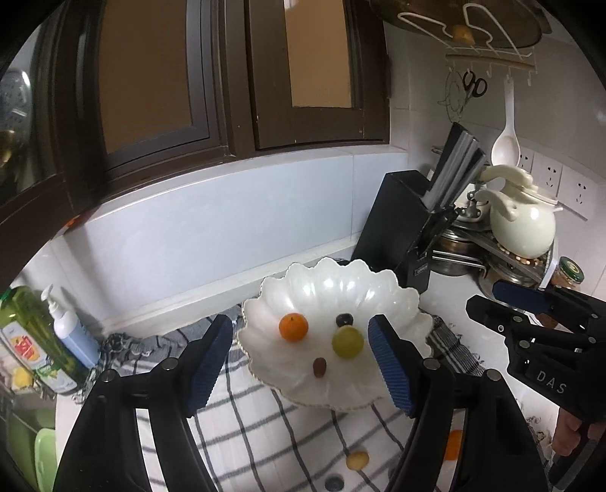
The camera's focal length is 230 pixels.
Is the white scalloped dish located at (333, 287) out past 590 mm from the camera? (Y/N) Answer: N
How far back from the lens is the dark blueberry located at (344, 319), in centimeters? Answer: I'd estimate 35.8 cm.
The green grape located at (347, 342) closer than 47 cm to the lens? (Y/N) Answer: Y
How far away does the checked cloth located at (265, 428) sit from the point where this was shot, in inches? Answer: The camera is 9.4 in from the checked cloth located at (265, 428).
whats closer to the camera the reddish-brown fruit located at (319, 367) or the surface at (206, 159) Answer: Pretty sure it's the reddish-brown fruit located at (319, 367).
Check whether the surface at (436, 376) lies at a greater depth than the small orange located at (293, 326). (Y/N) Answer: N
